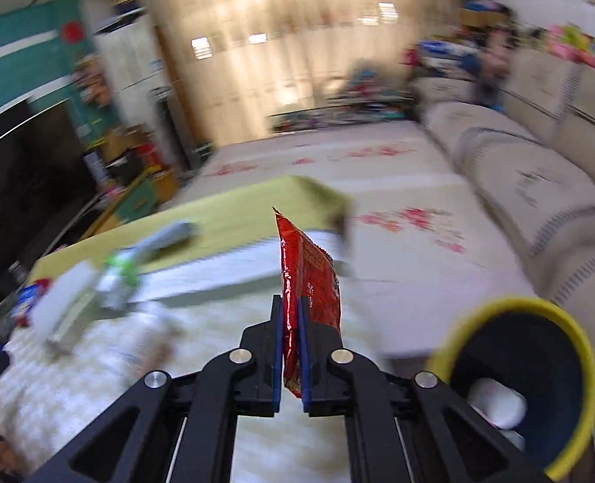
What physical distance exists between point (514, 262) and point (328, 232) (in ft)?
3.00

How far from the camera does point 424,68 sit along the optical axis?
161.4 centimetres

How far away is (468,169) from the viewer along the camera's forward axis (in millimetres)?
1128

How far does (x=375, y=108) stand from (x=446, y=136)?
1002mm

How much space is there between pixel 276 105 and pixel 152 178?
1.42m

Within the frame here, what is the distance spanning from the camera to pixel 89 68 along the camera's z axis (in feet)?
4.76

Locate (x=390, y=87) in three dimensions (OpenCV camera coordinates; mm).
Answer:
(898, -1454, 2150)

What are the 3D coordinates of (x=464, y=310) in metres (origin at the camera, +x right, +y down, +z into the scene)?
(0.534, 0.219, 0.720)

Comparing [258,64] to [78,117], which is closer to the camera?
[78,117]

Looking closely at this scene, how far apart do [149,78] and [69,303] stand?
8.255 feet

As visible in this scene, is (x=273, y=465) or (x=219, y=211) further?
(x=219, y=211)

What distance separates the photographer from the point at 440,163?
4.645 feet

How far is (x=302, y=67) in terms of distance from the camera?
7.430 ft

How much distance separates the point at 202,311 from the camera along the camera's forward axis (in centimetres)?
26.9

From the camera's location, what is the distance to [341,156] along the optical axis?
170.3 cm

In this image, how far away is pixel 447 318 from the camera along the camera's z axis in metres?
0.72

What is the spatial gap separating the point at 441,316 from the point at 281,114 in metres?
2.32

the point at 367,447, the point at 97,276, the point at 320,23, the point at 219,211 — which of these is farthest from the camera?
the point at 320,23

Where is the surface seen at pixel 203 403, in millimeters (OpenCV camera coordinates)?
(-22, 39, 54)

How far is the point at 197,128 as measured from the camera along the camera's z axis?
2.51 meters

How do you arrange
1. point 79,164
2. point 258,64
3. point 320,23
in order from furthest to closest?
point 258,64
point 320,23
point 79,164

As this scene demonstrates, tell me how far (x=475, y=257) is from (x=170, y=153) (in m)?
2.49

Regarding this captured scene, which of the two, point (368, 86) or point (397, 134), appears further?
point (368, 86)
